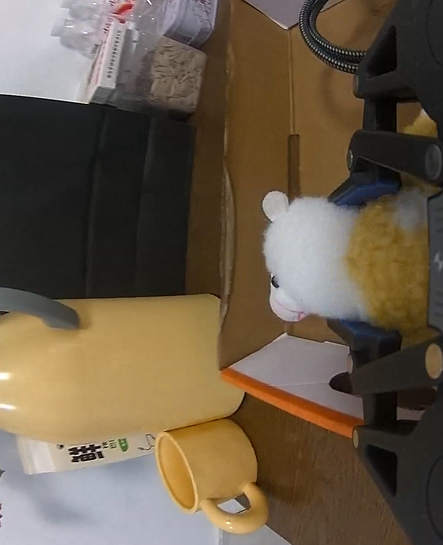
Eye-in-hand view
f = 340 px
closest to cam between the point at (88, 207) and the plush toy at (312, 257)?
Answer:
The plush toy at (312, 257).
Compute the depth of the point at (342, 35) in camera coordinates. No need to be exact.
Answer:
22 cm.
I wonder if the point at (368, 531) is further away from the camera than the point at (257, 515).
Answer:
No.
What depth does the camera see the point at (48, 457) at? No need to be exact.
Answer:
30 cm.
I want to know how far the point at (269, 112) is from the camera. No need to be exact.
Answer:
26 cm.
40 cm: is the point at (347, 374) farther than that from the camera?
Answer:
No.
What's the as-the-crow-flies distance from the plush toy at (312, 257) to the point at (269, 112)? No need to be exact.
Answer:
18 cm.
